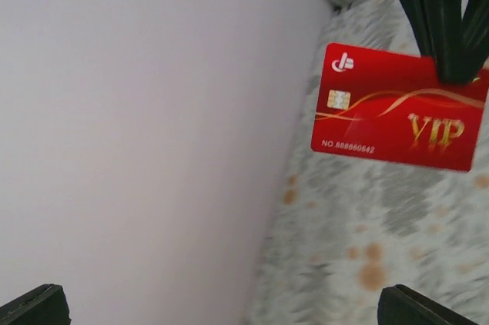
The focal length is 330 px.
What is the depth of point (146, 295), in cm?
60.7
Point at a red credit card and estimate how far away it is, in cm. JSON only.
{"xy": [399, 118], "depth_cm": 16.6}
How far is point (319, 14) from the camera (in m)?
0.882
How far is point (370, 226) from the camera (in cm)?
57.6
